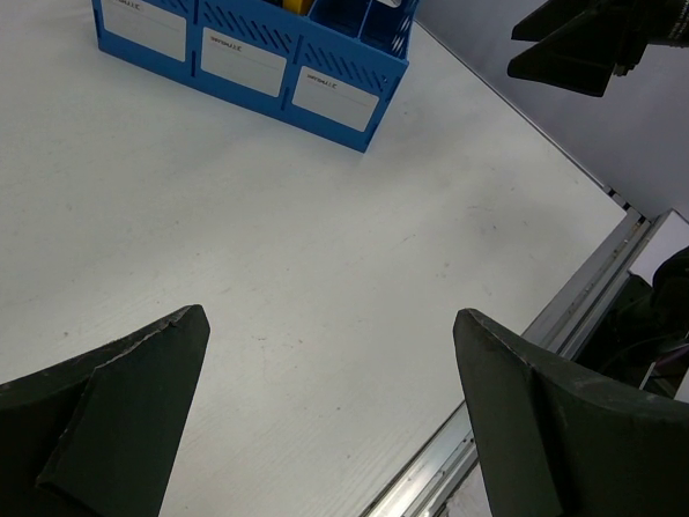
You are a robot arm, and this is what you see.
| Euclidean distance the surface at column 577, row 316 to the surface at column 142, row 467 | 20 inches |
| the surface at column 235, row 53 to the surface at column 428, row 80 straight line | 12 inches |
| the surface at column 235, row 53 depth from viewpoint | 18 inches |
